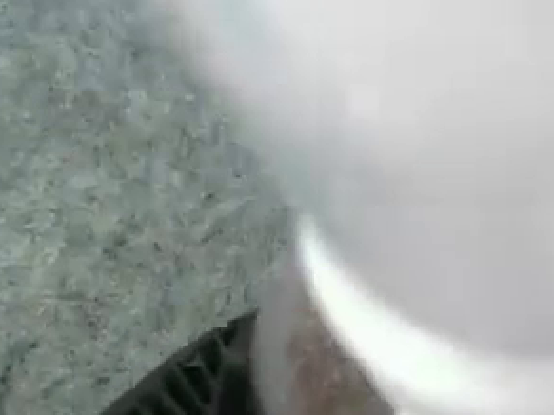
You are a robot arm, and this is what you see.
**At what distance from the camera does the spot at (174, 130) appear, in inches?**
7.5

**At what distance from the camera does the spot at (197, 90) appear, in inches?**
7.6

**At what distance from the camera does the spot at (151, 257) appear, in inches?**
7.0

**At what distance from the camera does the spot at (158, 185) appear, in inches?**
7.3

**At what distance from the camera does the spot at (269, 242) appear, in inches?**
7.0

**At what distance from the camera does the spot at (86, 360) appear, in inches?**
6.7

